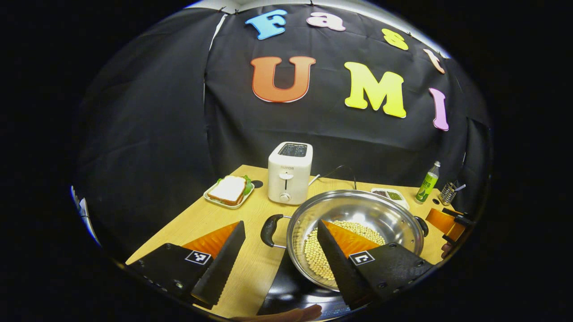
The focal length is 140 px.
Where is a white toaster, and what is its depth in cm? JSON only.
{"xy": [291, 155], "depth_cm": 39.5}
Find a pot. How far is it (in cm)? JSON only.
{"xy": [357, 206], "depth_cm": 28.7}
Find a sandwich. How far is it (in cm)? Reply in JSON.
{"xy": [227, 192], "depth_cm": 37.7}
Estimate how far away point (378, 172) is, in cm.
62.1
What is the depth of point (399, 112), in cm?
49.6
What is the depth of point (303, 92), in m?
0.571
